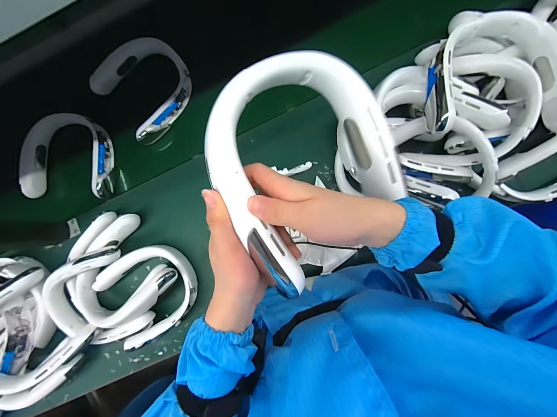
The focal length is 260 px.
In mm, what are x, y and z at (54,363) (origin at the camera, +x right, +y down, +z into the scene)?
(-444, 308, 509)

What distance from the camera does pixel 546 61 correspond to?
41.7 centimetres

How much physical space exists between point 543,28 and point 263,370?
2.122 feet

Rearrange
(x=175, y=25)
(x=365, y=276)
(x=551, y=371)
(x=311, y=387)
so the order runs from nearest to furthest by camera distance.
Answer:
(x=551, y=371), (x=311, y=387), (x=365, y=276), (x=175, y=25)

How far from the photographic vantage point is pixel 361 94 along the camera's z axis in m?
0.257

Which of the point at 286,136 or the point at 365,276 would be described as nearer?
the point at 365,276

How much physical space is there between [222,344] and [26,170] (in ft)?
2.284

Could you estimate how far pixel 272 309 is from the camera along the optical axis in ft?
1.364

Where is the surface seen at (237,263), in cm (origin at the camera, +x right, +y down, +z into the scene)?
(-3.5, 4.7, 22.4)

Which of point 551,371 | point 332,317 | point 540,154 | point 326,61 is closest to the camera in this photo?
point 551,371

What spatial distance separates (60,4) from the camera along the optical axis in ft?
0.642

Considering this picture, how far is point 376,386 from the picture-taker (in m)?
0.197

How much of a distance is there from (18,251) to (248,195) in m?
0.794

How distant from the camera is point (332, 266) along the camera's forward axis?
0.550m

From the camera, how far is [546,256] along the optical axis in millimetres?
214

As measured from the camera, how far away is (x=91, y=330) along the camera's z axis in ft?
1.726

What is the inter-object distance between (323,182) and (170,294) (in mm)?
420

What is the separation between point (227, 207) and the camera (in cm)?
21.5

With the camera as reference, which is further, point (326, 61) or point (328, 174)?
point (328, 174)

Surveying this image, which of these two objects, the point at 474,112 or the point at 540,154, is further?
the point at 540,154

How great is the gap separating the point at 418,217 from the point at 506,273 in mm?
96

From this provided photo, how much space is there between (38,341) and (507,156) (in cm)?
106.5

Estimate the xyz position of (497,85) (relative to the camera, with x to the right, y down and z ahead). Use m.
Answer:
(0.417, -0.236, 0.498)
